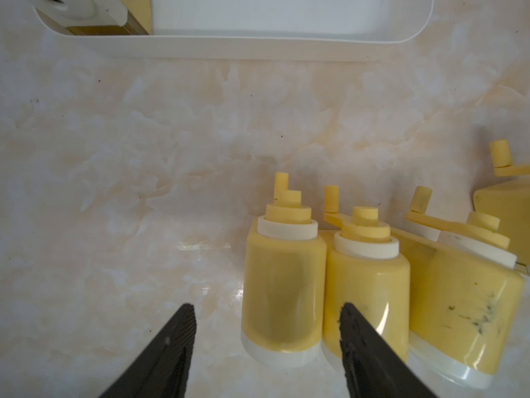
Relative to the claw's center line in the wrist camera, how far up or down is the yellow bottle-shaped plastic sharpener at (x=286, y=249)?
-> Up: 0.4 inches.
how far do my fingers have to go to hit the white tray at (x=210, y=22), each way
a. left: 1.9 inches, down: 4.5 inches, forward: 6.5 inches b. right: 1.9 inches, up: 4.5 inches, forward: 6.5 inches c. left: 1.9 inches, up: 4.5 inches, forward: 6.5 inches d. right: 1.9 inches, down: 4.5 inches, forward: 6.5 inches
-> c.
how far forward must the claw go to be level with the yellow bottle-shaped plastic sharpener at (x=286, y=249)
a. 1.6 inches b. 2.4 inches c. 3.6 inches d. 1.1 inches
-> d.
